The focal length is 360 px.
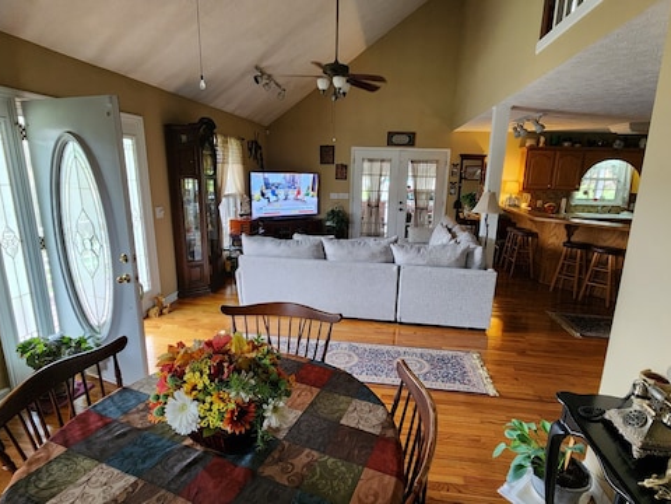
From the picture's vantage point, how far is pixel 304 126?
23.2 ft

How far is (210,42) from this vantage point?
3.59 m

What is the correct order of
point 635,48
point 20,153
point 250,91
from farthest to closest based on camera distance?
point 250,91 > point 20,153 > point 635,48

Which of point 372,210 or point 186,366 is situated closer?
point 186,366

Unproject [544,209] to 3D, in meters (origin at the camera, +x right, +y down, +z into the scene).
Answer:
(4.08, -0.83, 6.81)

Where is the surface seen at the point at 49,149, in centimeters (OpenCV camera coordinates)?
(-180, -65, 243)

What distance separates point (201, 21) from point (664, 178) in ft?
11.6

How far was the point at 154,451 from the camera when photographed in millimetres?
1114

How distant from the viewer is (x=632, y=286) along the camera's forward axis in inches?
56.7

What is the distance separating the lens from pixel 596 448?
1.09 meters

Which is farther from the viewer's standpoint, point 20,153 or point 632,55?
point 20,153

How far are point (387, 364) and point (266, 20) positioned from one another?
358 cm

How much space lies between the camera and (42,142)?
2433 mm

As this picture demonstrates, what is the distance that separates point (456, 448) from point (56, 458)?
190 centimetres

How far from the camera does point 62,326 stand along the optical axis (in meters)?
2.79

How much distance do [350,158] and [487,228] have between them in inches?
140

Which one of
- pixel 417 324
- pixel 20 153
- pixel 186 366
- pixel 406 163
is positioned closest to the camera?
pixel 186 366

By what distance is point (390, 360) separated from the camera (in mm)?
3071

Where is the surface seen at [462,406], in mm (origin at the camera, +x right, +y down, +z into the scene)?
(886, 1071, 2468)

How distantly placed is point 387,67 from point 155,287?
5.36m

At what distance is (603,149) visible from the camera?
6.72 m

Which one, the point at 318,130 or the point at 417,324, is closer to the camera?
the point at 417,324

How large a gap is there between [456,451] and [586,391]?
4.42 feet
